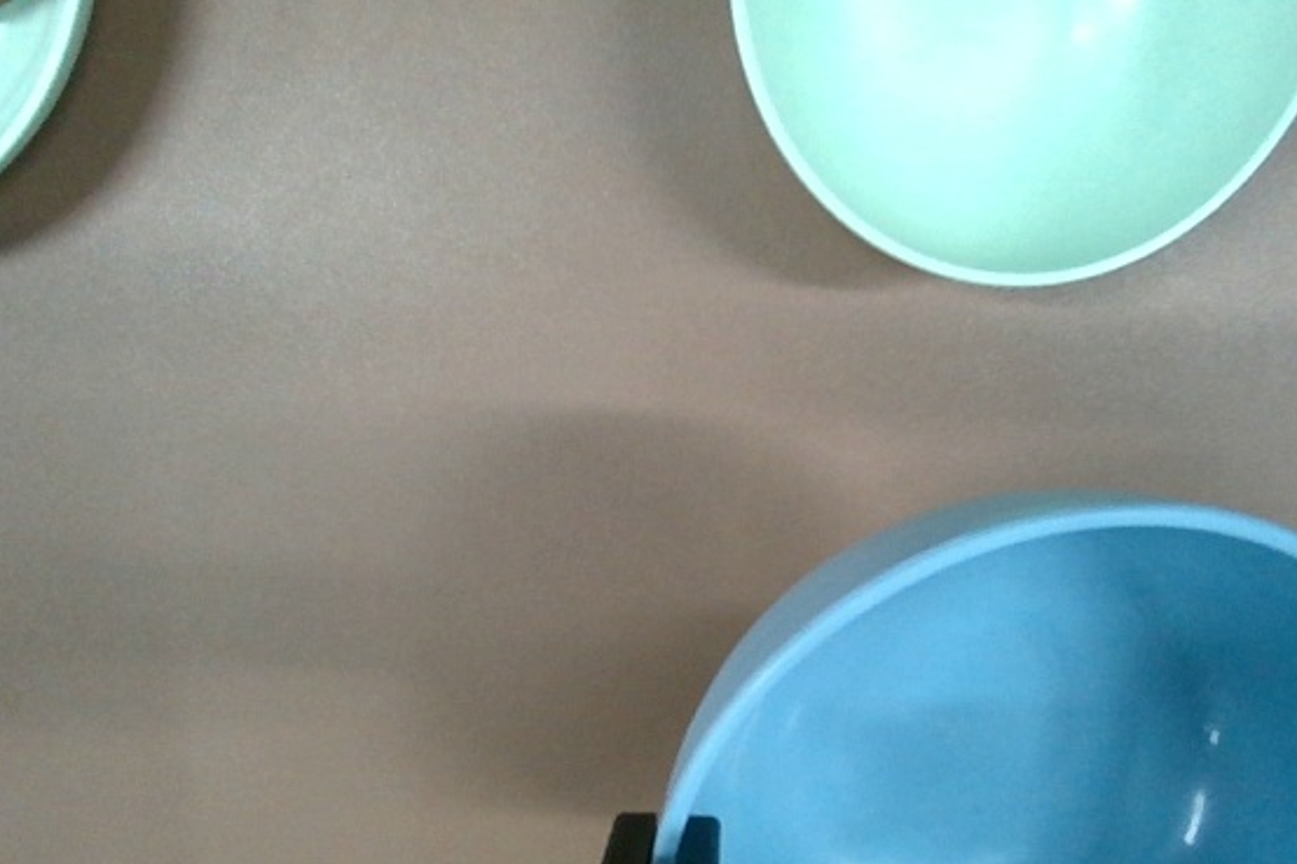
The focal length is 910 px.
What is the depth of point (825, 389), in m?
0.272
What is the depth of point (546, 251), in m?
0.260
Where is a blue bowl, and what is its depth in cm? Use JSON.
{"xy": [1106, 752], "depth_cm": 18.8}
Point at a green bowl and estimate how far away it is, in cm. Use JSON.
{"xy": [1012, 136], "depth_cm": 24.2}
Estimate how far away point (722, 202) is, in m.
0.257
